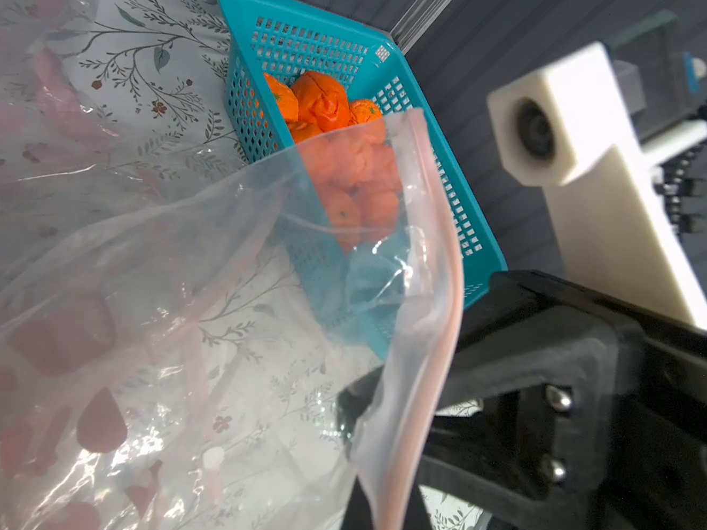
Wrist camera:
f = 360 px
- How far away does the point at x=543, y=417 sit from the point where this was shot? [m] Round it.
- ~0.10 m.
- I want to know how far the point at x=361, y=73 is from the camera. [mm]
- ~491 mm.
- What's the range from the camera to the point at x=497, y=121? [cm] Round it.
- ~11 cm.
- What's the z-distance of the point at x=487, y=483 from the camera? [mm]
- ~109 mm.
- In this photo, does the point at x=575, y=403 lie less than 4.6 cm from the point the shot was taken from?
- No.
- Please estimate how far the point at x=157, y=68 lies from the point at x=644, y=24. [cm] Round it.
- ~41 cm.
